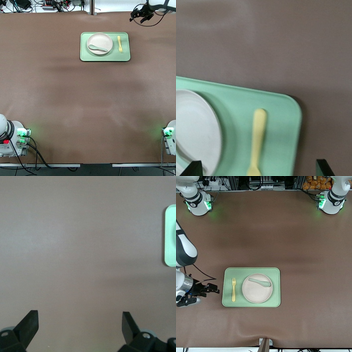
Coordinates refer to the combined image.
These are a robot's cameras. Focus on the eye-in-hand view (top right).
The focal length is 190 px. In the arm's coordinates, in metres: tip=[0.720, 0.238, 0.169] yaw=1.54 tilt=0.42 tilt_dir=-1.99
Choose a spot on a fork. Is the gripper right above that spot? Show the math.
Fork: pixel (256, 146)
Spot straight below the gripper: (303, 132)
Offset right in the image ≈ -0.085 m
Offset up in the image ≈ -0.030 m
Image right, in the arm's axes = (cos(yaw), sin(yaw)) = (cos(1.54), sin(1.54)) = (0.031, 1.000)
Image up, in the arm's axes = (-sin(yaw), cos(yaw)) = (-1.000, 0.031)
Move = offset right × image right + offset up × image up = -0.085 × (0.031, 1.000) + (-0.030) × (-1.000, 0.031) = (0.027, -0.086) m
New position = tip + move = (0.720, 0.238) + (0.027, -0.086) = (0.747, 0.152) m
Length of the move = √(0.027² + (-0.086)²) = 0.090 m
Lined up (within 0.02 m)? 0.090 ≥ 0.02, so no
